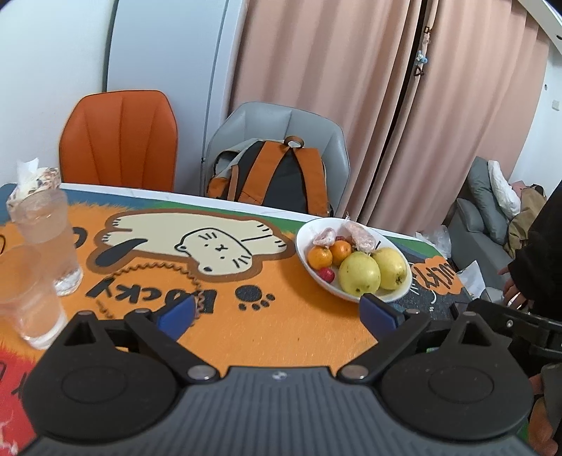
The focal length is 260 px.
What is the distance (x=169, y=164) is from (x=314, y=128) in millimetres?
553

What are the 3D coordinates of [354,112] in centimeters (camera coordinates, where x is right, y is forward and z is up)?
(45.7, 140.2, 72.5)

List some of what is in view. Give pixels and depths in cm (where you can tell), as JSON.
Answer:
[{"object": "backpack", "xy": [278, 175], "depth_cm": 75.4}, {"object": "orange chair", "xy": [119, 140], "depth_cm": 83.2}, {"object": "small red fruit", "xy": [327, 274], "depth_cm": 37.5}, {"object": "tissue pack", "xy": [32, 182]}, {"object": "white plate", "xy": [306, 230], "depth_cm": 44.1}]

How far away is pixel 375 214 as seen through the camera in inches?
70.68

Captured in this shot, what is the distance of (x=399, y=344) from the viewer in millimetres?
70

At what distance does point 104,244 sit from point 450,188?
85.33 inches

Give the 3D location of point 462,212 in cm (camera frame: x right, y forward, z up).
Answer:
(147.3, 170.4, 17.0)

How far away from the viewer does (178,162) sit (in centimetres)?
103.5

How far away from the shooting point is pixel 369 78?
1291mm

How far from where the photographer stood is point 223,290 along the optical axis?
1.125ft

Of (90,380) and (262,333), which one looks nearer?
(90,380)

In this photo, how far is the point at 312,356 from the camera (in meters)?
0.286

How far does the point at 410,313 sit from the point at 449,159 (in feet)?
6.544

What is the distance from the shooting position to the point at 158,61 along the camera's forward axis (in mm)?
790

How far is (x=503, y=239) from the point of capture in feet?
4.800

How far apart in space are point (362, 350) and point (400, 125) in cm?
153.3

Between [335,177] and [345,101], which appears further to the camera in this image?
[345,101]

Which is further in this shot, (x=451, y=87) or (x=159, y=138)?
(x=451, y=87)
